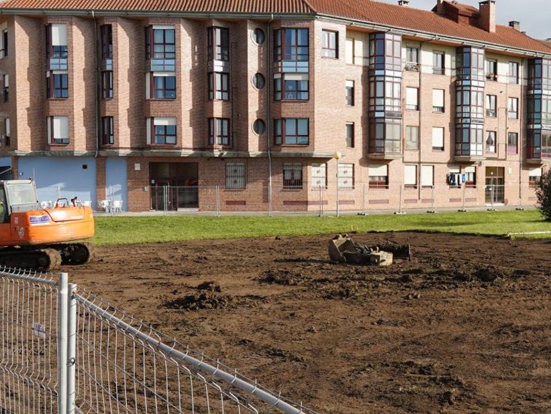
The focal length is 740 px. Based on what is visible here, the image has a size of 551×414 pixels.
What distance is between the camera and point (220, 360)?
9.31 meters

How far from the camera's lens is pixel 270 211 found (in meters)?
46.6

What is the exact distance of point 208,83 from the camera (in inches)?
1987

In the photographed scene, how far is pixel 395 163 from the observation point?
55914 mm

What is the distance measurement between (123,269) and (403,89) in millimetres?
40289

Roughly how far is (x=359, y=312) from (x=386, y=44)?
145 ft

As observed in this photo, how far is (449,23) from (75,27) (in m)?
30.4

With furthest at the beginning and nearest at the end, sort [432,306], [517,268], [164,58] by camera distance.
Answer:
[164,58] > [517,268] > [432,306]

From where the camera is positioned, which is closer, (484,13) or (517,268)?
(517,268)

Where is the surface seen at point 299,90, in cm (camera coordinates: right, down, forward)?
(164, -790, 5062)

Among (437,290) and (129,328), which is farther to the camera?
(437,290)

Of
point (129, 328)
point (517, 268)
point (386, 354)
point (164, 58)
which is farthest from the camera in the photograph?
point (164, 58)

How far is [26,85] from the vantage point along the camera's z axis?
48823 mm

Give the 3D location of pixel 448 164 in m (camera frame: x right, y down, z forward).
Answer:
(13.79, -3.38, 59.21)

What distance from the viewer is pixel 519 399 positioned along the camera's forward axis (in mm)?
7558

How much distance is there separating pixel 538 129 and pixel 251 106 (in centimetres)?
2811

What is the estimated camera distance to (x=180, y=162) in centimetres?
5150

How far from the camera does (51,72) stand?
4855 centimetres

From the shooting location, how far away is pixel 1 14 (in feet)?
159

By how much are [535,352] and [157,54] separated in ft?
141

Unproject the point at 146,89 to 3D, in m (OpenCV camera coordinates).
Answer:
(-8.55, -7.81, 49.35)

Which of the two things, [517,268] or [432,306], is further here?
[517,268]

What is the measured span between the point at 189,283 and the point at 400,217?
26642 millimetres
